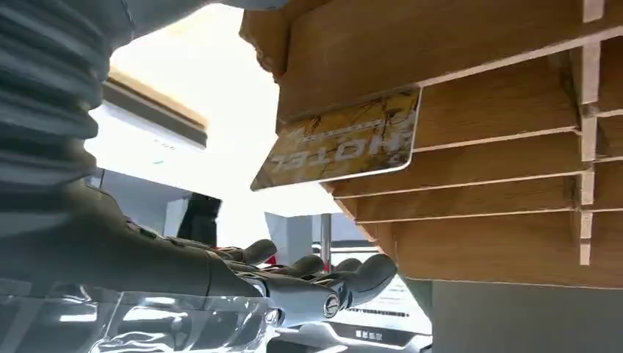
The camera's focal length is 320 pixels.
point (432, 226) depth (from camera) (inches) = 8.1
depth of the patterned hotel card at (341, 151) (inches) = 3.8
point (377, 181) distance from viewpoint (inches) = 6.0
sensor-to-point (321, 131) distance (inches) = 4.4
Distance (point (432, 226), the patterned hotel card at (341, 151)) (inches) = 5.3
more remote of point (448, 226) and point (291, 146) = point (448, 226)
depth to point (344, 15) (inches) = 5.0
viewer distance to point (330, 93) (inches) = 4.7
